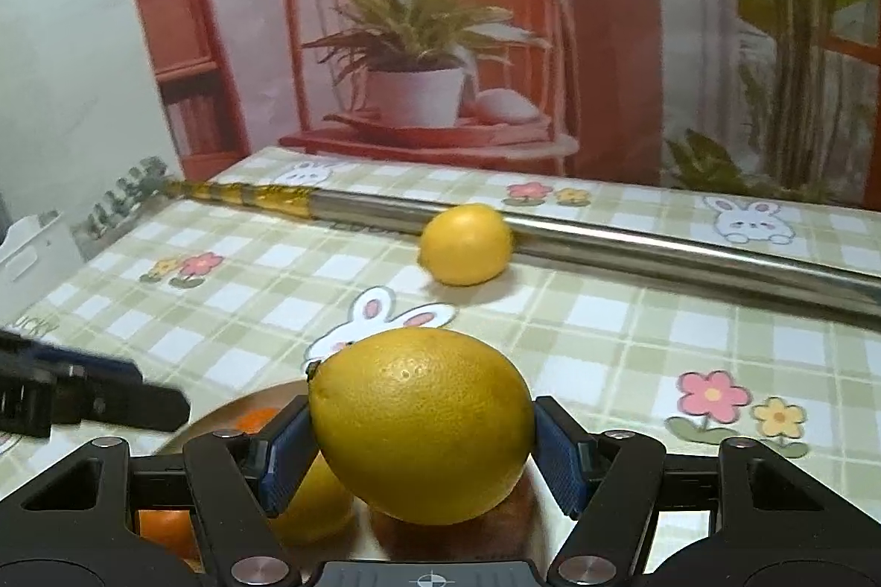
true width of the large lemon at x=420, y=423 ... 5.3 cm
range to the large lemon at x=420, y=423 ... 12.1 cm
